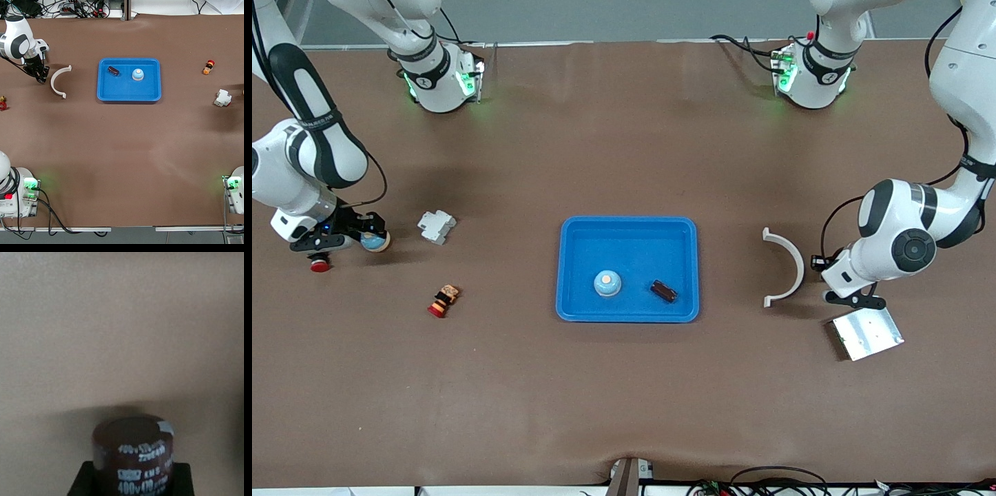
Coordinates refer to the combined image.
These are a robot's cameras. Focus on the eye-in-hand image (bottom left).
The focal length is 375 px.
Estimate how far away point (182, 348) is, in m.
0.152
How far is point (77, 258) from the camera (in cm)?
13.9
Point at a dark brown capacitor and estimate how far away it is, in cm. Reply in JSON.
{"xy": [131, 477], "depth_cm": 12.8}
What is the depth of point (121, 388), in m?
0.158
